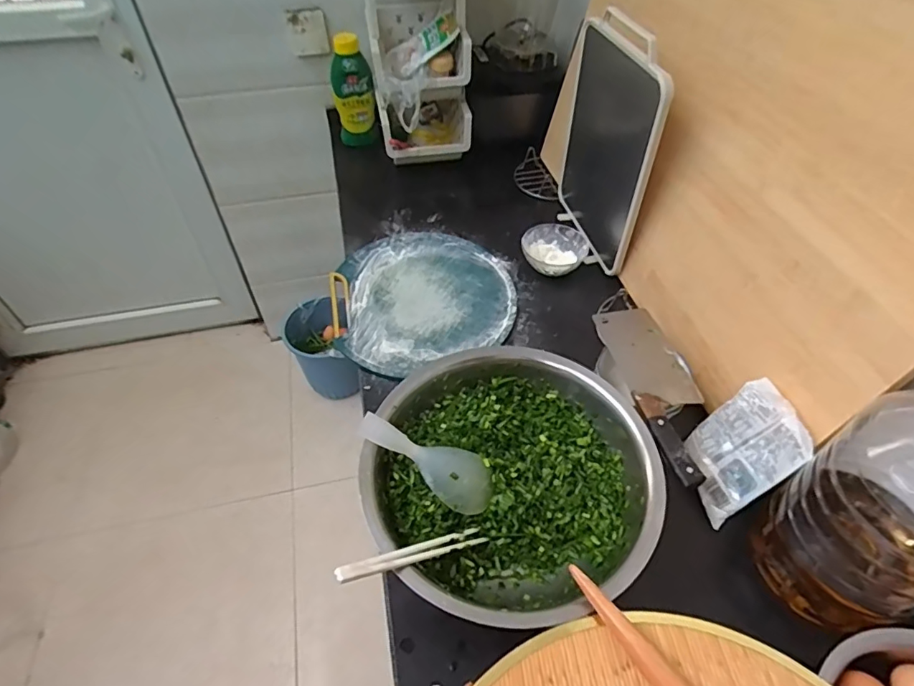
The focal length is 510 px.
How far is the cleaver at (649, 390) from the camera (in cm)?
68.2
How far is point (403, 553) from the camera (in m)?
0.532
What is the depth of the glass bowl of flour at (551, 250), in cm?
96.8
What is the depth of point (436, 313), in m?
0.919
